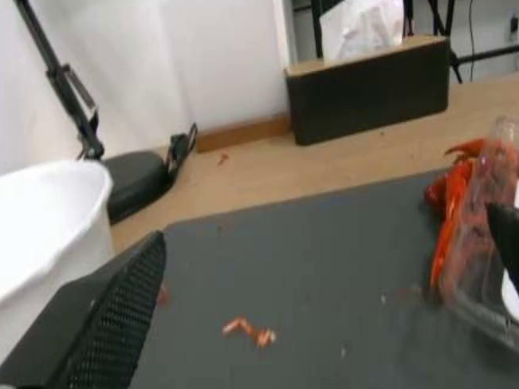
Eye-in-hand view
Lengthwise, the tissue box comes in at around 226mm.
